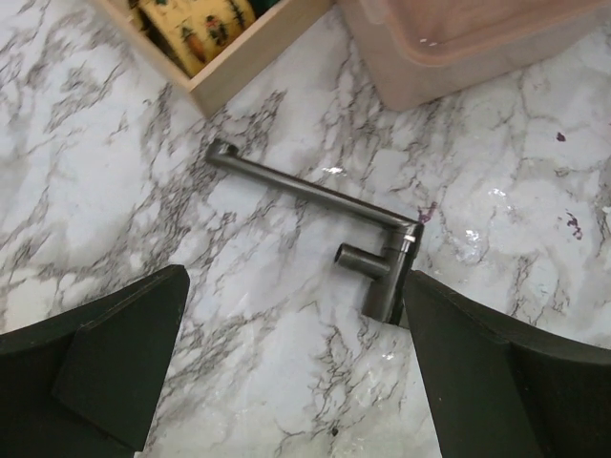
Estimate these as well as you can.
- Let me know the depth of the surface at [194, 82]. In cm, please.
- 28.6 centimeters
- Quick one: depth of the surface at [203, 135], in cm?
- 33.7 centimeters
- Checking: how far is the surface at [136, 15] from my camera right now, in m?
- 0.280 meters
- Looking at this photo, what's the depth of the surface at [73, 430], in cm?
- 8.0 centimeters
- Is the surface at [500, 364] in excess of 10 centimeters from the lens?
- No
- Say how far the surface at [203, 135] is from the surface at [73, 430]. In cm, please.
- 29.2 centimeters
